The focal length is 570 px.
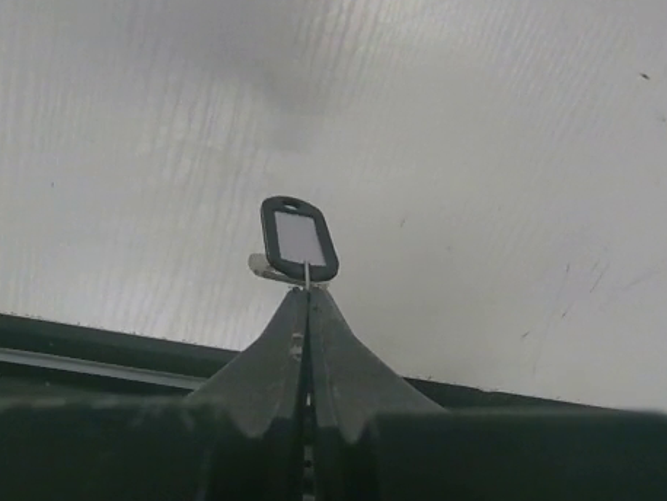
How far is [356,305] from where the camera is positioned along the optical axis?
0.935ft

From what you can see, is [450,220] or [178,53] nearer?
[178,53]

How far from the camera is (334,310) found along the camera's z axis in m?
0.122

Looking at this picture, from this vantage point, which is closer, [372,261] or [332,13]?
[332,13]

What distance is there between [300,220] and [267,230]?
1.3 cm

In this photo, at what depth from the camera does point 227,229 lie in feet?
0.833

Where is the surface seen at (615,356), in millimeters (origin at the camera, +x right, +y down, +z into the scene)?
(158, 59, 326)

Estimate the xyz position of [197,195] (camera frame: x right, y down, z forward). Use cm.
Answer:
(-5.9, -2.4, 24.4)

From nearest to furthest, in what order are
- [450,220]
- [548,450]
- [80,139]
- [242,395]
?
[548,450], [242,395], [80,139], [450,220]

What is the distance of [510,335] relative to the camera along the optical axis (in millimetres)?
308

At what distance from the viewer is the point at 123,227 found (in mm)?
246

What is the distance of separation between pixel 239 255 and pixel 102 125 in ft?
0.268

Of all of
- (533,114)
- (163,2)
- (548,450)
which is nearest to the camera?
(548,450)

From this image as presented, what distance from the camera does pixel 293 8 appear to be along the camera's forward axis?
0.211 m

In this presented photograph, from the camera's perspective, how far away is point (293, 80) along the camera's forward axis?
8.85 inches

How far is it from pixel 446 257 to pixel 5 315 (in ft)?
0.696

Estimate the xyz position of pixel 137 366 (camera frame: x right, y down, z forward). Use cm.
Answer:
(-10.1, 5.9, 29.0)

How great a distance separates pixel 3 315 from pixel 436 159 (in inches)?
8.41

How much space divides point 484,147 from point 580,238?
0.243 feet

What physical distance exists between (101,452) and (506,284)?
278 millimetres

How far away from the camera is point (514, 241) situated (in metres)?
0.278

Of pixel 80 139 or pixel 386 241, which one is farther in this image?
pixel 386 241

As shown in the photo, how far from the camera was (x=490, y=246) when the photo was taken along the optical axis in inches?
10.93
